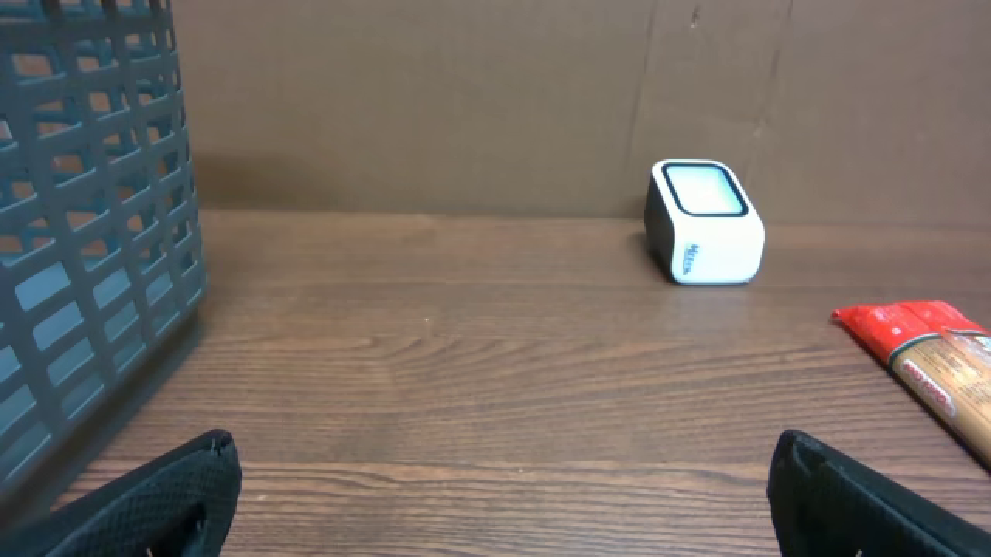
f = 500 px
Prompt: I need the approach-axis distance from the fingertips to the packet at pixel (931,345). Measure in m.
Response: Around 0.235 meters.

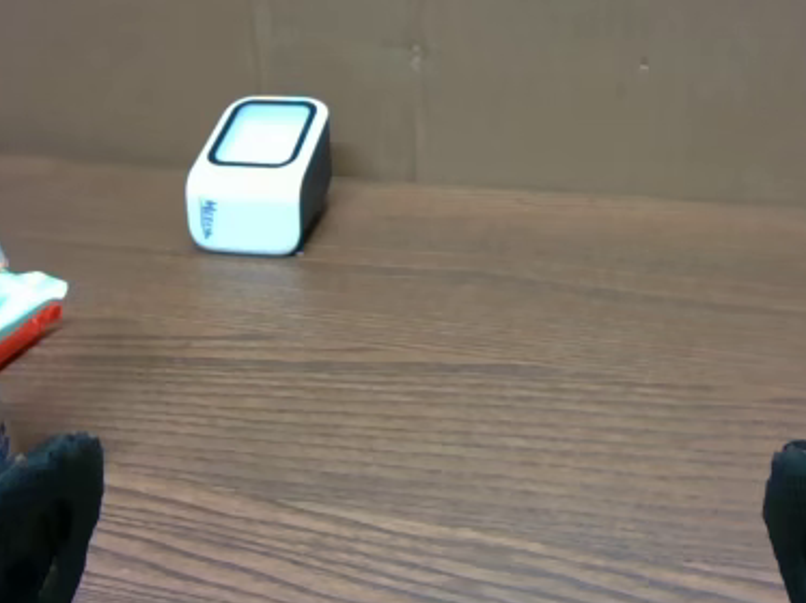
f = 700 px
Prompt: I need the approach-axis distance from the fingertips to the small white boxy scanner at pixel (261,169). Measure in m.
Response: Around 0.414 meters.

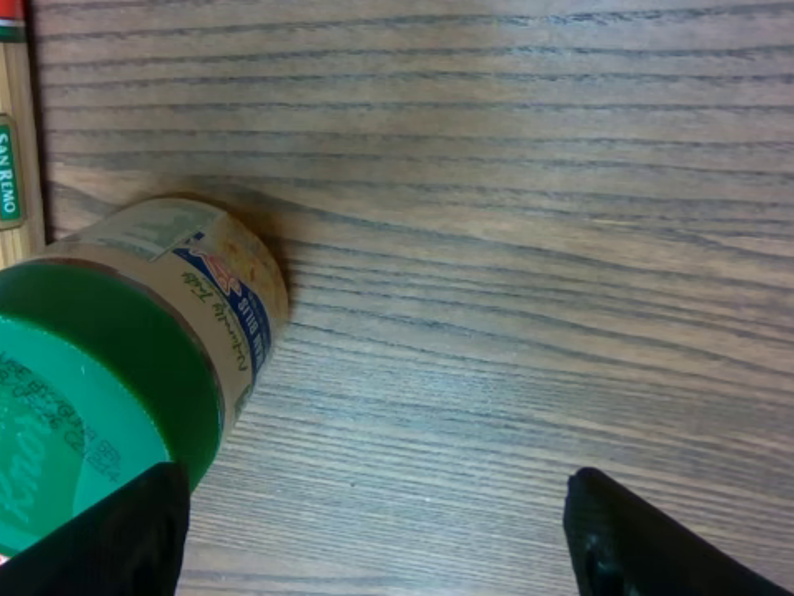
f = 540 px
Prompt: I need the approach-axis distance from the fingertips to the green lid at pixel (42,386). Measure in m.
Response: Around 0.011 meters.

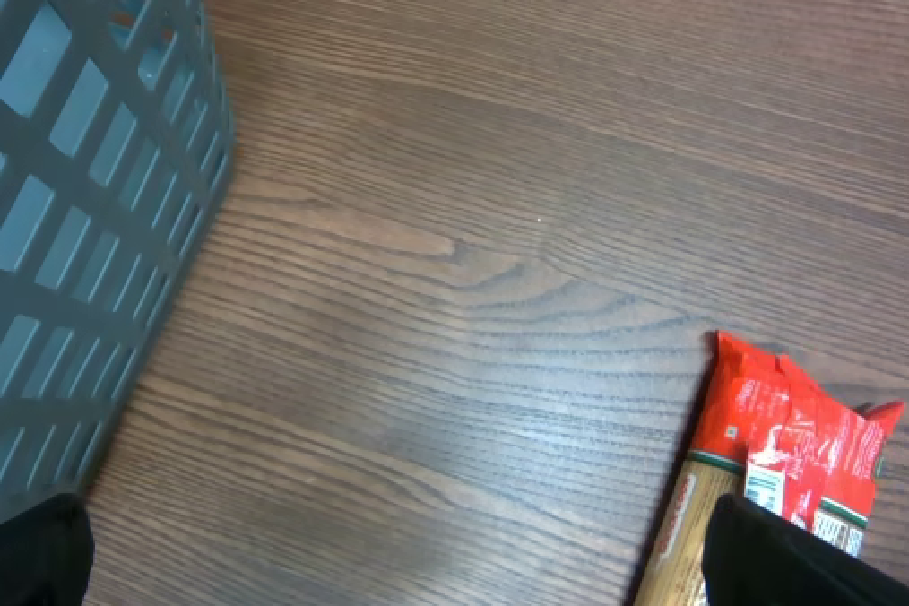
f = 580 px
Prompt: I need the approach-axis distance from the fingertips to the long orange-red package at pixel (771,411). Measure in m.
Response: Around 0.157 meters.

